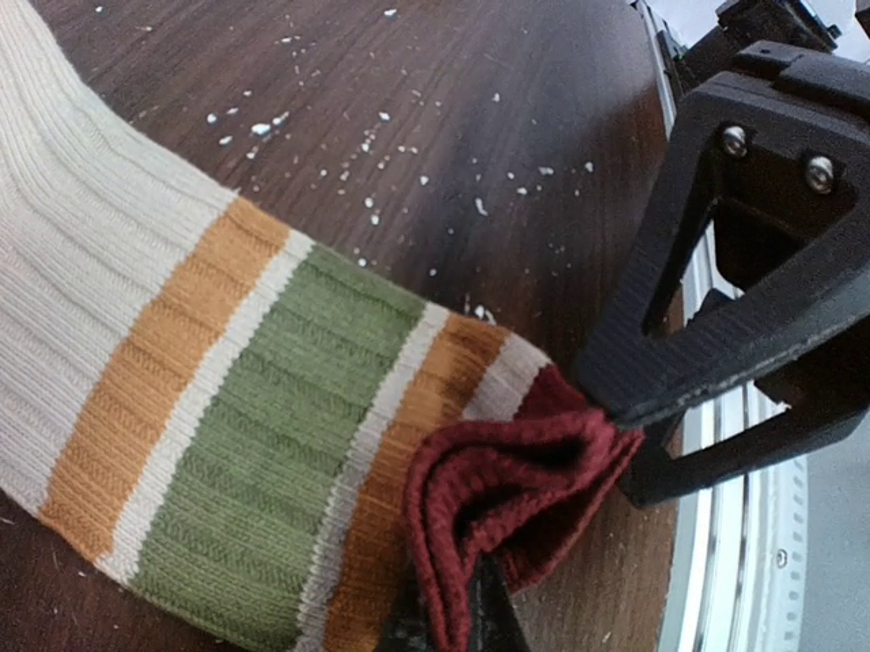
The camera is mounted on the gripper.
Which side, left or right, should the arm veer to avoid clipping the banded sock located at (204, 408)?
Right.

Would rotating the camera to the right push the banded sock located at (204, 408) further from the centre of view?
Yes.

